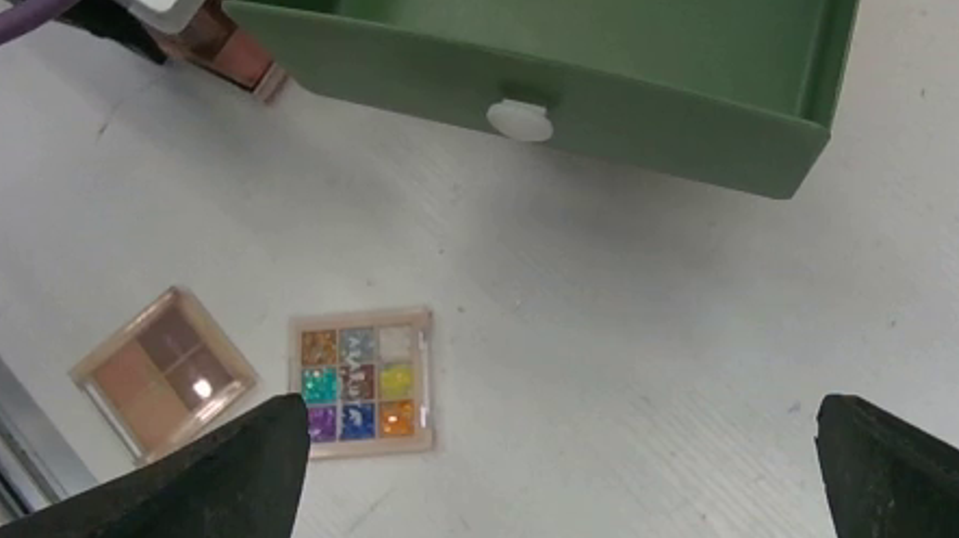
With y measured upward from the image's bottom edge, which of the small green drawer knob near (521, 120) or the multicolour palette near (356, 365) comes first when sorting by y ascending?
the multicolour palette
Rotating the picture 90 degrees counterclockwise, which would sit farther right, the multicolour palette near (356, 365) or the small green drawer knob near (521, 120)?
the multicolour palette
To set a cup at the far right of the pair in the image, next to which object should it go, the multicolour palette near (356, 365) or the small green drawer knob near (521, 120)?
the small green drawer knob
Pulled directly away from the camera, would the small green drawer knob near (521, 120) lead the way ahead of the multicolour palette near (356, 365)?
no
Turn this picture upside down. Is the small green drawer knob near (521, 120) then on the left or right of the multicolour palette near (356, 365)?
left
